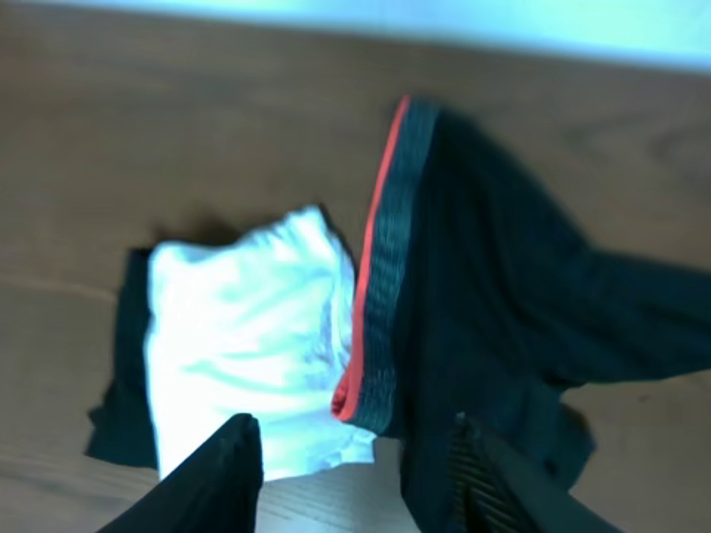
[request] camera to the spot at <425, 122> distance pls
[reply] Approx. 0.521 meters
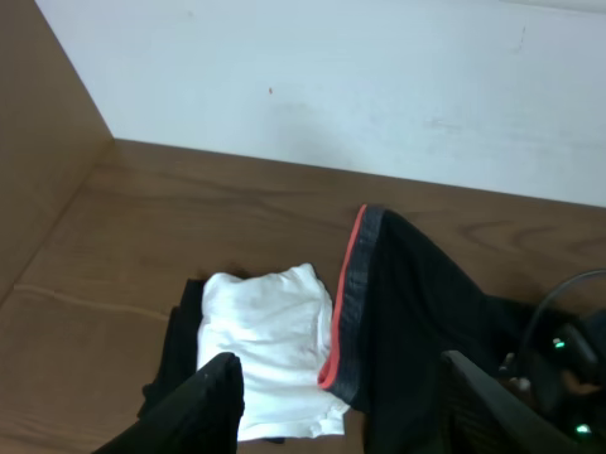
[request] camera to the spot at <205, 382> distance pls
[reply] Approx. 0.077 meters
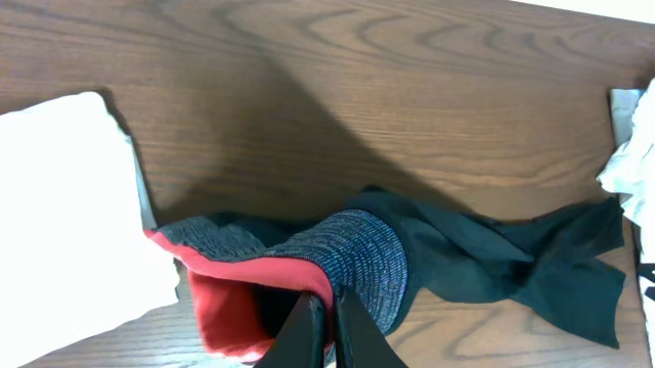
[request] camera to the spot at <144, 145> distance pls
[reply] Approx. 0.393 meters
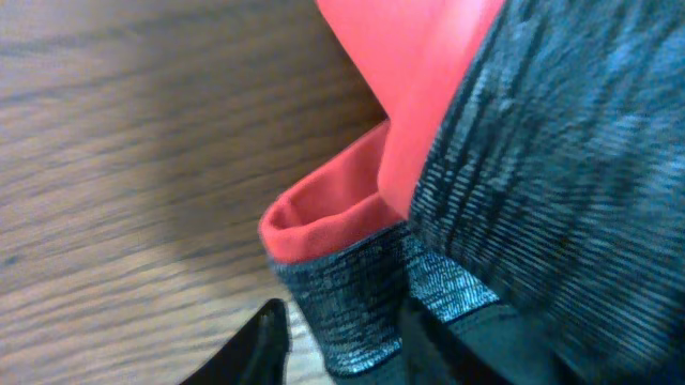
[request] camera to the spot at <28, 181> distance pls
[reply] Approx. 0.106 meters
